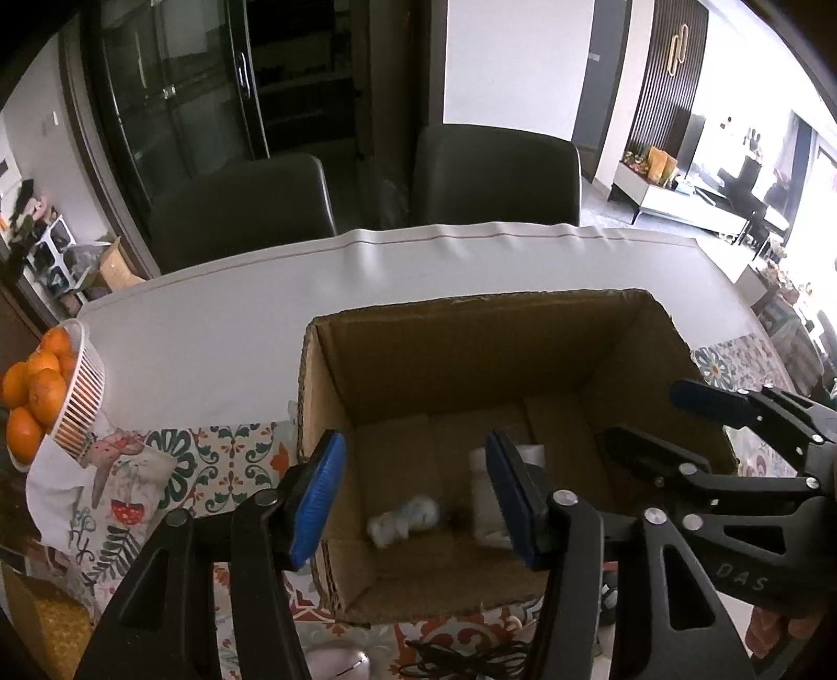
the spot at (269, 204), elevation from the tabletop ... 2.0 inches
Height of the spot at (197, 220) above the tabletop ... 2.2 inches
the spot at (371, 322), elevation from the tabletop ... 5.9 inches
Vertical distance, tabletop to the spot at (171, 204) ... 3.8 inches
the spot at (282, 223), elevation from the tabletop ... 0.7 inches
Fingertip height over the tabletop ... 6.0 inches
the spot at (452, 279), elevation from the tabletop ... 0.0 inches
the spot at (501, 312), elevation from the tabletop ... 5.8 inches
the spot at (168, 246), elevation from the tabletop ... 1.1 inches
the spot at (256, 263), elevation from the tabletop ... 0.0 inches
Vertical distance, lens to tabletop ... 11.0 inches
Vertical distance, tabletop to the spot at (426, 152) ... 2.2 inches
